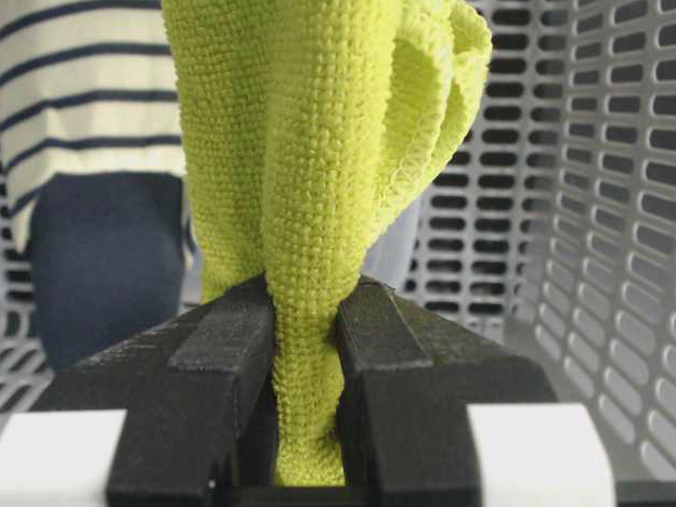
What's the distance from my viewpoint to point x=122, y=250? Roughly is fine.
The camera is 32 centimeters from point x=122, y=250.
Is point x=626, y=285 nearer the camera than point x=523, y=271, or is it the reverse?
Going with point x=626, y=285.
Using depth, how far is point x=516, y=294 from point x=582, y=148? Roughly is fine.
Around 12 centimeters, point to point.
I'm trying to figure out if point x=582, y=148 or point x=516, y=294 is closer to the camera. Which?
It's point x=582, y=148.
